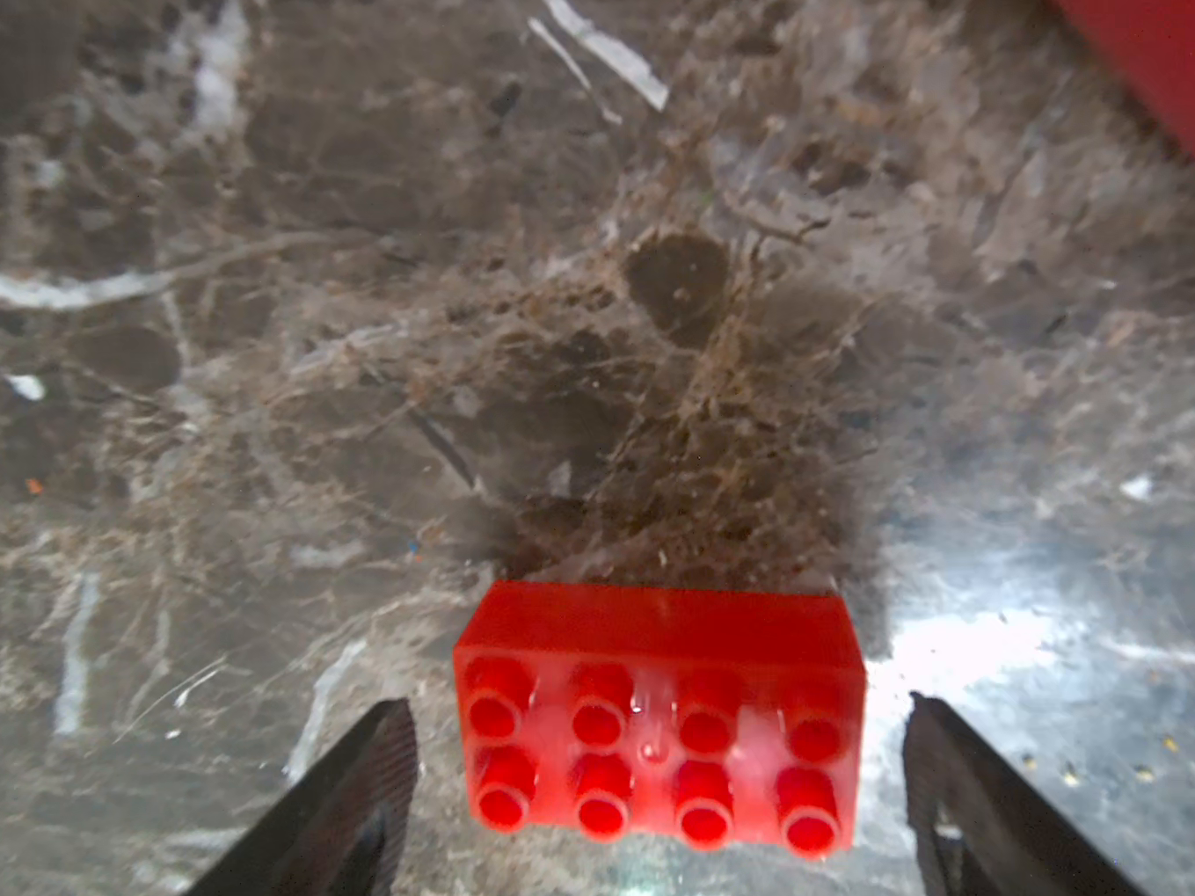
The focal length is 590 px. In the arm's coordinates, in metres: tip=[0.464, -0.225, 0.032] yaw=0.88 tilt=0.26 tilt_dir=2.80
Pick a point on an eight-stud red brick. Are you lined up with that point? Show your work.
Eight-stud red brick: at (662, 732)
Going straight down, the gripper lands at: (659, 736)
Error right in the image ≈ 0.001 m
Error up in the image ≈ 0.005 m
Image right, in the arm's axes = (cos(yaw), sin(yaw)) = (cos(0.88), sin(0.88)) = (0.637, 0.771)
Image up, in the arm's axes = (-sin(yaw), cos(yaw)) = (-0.771, 0.637)
Move = error right × image right + error up × image up = 0.001 × (0.637, 0.771) + 0.005 × (-0.771, 0.637) = (-0.003, 0.004) m
Target = tip + move = (0.464, -0.225) + (-0.003, 0.004) = (0.461, -0.221) m
Length of the move = √((-0.003)² + 0.004²) = 0.005 m
Lined up (within 0.02 m)? 0.005 < 0.02, so yes
